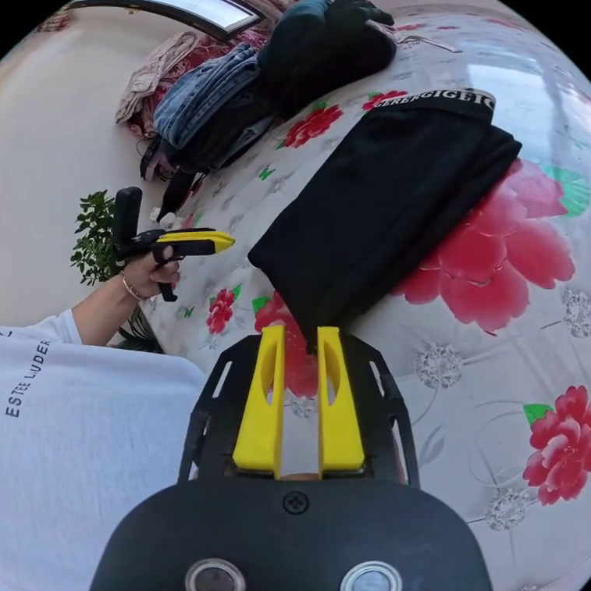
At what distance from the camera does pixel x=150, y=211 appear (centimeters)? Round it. 133 cm.
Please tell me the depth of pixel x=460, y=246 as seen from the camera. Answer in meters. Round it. 0.17 m.
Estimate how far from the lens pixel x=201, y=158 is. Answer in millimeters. 656 mm.
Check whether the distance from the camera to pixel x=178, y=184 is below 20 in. No.
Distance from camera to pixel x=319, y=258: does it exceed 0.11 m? Yes.
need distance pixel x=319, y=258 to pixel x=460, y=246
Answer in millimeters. 146 mm.
